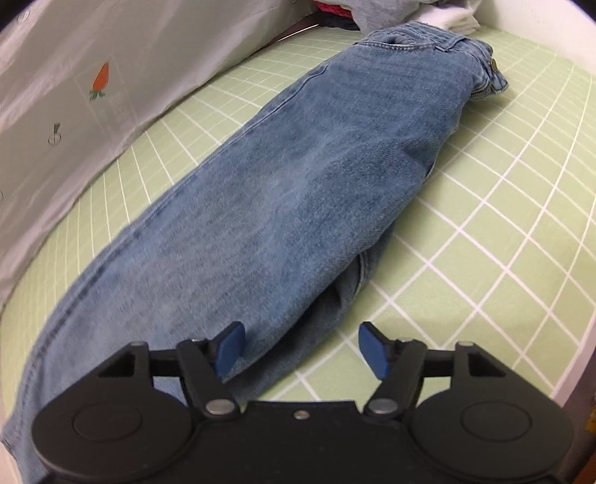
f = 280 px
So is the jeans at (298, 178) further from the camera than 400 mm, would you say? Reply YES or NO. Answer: NO
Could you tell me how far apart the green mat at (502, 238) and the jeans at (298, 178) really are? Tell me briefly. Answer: Roughly 163 mm in a straight line.
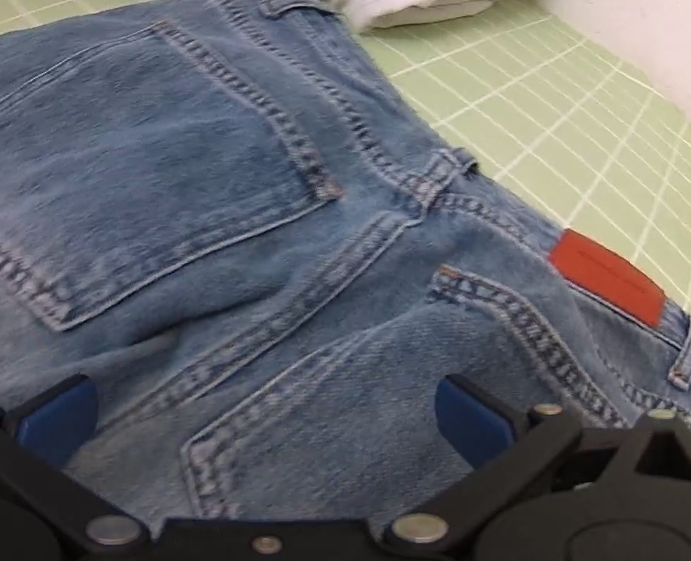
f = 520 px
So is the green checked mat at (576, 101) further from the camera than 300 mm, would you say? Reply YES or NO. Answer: YES
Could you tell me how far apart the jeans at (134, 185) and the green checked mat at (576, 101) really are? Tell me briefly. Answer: Roughly 346 mm in a straight line.
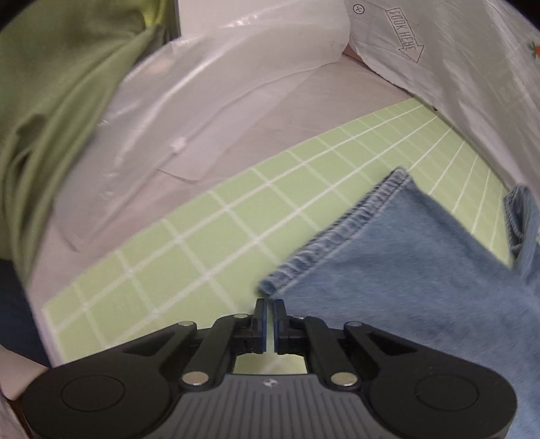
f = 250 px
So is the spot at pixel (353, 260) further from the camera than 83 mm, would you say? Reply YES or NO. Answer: YES
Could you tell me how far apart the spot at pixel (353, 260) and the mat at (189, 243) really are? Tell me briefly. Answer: Roughly 125 mm in a straight line.
